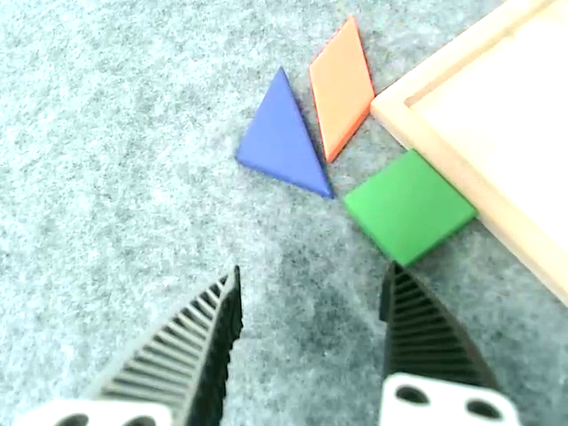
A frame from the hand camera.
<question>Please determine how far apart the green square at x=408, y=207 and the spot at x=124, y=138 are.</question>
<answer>14.0 centimetres.</answer>
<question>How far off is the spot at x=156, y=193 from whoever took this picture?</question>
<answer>18.7 centimetres.</answer>
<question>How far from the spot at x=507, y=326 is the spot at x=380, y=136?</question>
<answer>8.9 centimetres.</answer>
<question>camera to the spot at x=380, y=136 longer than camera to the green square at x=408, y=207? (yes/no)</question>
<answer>Yes.</answer>
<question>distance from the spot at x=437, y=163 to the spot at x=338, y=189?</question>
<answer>4.0 centimetres.</answer>
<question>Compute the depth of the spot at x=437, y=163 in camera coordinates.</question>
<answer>15.6 centimetres.</answer>
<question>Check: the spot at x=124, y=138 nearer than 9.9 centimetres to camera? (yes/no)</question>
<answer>No.</answer>
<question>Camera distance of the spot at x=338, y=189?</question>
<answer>17.1 centimetres.</answer>
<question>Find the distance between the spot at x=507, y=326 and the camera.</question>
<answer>14.2 centimetres.</answer>
